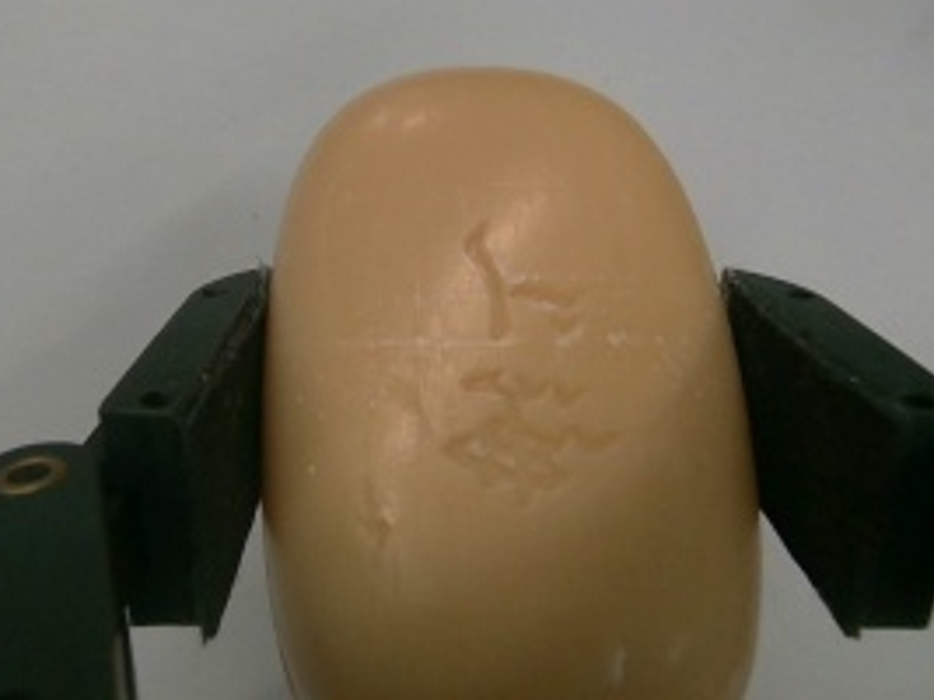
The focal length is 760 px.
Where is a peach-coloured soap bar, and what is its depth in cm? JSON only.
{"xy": [512, 491], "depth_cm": 7.3}
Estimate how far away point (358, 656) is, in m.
0.071
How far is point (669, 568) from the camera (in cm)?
7.3
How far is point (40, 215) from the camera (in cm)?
17.0
